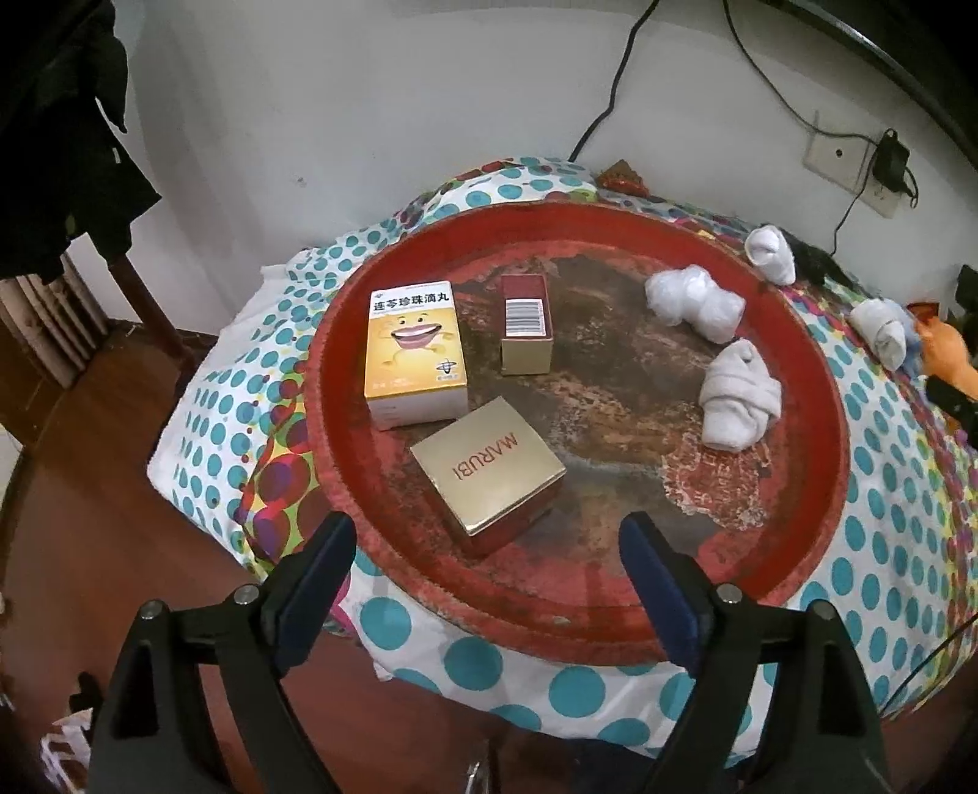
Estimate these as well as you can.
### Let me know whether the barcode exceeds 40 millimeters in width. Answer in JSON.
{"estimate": false}

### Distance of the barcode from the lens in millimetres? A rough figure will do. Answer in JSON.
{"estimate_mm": 205}

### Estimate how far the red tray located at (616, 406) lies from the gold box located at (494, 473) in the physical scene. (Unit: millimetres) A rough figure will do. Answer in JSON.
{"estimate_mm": 102}

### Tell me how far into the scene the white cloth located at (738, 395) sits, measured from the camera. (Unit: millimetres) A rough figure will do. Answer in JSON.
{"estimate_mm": 170}

